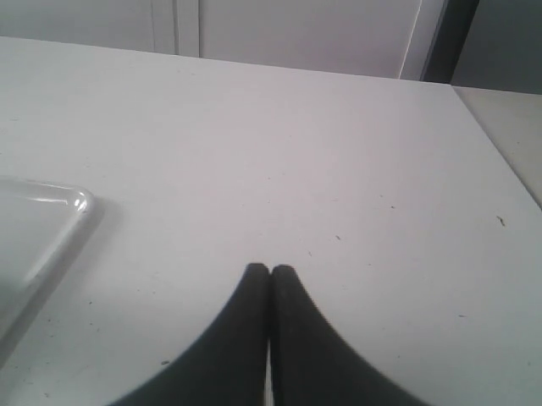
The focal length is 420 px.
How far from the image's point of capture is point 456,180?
1.542 feet

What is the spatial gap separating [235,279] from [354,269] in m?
0.099

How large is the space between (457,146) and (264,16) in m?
0.716

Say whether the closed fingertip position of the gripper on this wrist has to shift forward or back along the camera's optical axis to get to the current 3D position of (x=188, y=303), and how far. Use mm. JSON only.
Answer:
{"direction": "forward", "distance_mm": 185}

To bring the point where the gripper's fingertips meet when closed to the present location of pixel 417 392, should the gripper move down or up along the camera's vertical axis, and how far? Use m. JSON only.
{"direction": "down", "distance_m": 0.099}

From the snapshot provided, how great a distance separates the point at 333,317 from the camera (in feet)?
1.003

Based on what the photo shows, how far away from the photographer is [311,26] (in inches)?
42.75

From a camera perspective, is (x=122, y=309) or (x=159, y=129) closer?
(x=122, y=309)

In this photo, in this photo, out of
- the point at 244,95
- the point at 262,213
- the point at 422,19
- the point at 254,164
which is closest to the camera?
the point at 262,213

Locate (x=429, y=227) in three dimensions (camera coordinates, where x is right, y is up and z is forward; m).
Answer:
(0.152, -0.039, 0.400)

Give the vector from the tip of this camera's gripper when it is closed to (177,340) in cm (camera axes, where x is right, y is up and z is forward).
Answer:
(-6.1, -7.2, 16.0)

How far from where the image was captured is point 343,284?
33.2 cm

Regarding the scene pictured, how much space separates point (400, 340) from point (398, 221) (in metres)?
0.134

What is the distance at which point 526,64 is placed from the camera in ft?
2.916

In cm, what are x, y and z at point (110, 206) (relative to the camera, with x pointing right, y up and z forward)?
(-14.6, -1.9, 38.4)

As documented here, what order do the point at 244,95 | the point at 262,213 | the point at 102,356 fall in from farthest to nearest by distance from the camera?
the point at 244,95 → the point at 262,213 → the point at 102,356

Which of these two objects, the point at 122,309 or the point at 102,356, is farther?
the point at 122,309

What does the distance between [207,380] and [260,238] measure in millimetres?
302

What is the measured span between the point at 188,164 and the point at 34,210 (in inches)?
5.91

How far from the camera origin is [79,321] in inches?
11.27

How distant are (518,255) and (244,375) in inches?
15.29

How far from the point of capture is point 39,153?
444mm

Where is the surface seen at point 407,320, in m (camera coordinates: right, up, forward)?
(0.102, -0.099, 0.310)

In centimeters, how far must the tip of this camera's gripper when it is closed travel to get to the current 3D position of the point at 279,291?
2.3

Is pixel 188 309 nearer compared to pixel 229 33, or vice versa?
pixel 188 309

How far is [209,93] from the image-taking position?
605mm

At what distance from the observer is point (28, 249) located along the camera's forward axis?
1.093 feet
